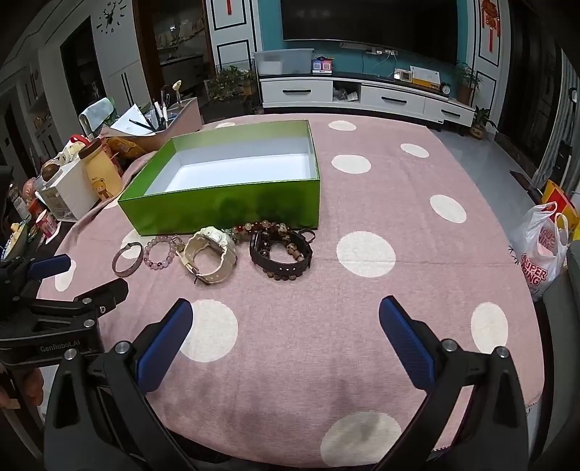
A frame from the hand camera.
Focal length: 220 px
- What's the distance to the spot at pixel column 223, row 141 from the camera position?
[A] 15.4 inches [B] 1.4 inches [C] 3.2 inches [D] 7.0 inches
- [A]
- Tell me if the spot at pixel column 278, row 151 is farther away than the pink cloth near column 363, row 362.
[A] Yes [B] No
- [A]
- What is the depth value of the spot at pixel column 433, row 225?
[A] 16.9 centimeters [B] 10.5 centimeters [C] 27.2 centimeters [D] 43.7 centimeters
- [C]
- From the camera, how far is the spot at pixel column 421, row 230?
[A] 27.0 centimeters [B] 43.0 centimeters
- [A]
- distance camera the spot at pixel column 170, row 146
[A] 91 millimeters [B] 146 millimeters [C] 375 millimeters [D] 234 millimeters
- [C]
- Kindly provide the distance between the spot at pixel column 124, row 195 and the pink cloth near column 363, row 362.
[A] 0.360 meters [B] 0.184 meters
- [A]
